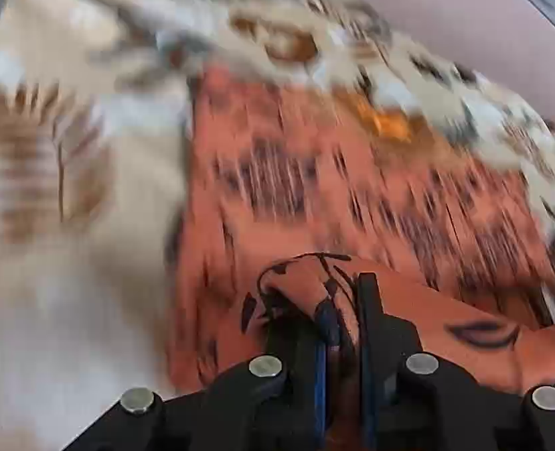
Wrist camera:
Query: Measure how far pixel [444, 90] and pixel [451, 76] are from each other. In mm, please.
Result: Estimated: 61 mm.
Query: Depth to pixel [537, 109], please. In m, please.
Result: Maybe 0.720 m.
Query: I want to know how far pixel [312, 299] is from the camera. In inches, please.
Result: Pixel [312, 299] sits about 4.1 in away.
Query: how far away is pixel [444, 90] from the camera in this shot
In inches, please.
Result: The depth is 23.8 in.
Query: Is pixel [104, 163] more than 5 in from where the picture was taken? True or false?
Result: True.
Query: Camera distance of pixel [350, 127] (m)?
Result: Estimated at 0.421 m.
